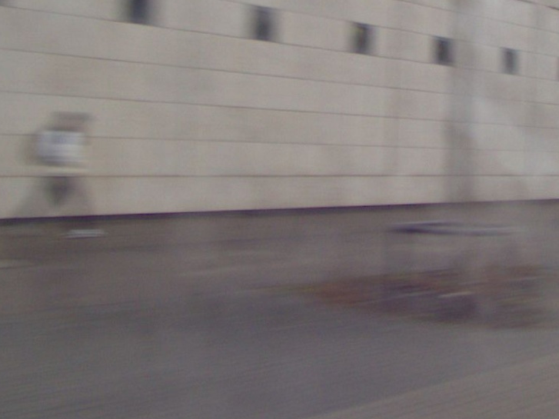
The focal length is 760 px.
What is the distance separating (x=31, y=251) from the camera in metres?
9.32

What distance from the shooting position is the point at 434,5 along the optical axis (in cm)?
1641

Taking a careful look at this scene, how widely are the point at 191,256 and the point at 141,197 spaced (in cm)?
392

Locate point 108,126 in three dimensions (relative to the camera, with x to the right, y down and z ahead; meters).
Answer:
(-2.70, -1.28, 12.43)

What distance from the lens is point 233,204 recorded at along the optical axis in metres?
13.8

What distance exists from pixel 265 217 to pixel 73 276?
6.31 m

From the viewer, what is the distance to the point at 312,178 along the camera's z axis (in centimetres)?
1476

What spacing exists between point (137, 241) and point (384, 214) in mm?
5769

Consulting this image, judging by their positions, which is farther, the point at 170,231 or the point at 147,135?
the point at 147,135

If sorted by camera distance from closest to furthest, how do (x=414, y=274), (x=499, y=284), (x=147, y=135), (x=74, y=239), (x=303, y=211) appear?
(x=499, y=284)
(x=414, y=274)
(x=74, y=239)
(x=147, y=135)
(x=303, y=211)

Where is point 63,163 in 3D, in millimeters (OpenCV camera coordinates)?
(-2856, -605, 10487)

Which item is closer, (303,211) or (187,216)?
(187,216)

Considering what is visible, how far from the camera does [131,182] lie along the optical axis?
12.7 meters

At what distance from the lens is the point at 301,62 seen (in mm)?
14431

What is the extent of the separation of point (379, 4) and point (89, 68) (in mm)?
6275

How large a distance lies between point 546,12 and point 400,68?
533 cm

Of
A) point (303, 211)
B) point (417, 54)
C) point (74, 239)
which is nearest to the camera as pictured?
point (74, 239)

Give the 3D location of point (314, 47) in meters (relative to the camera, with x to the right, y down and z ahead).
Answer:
(0.68, -3.02, 14.58)

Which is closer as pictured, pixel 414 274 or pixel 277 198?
pixel 414 274

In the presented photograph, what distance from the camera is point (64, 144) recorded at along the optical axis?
34.1 feet

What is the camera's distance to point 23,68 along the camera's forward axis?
1159cm

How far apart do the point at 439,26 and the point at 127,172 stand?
782 cm

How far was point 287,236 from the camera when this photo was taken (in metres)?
11.1
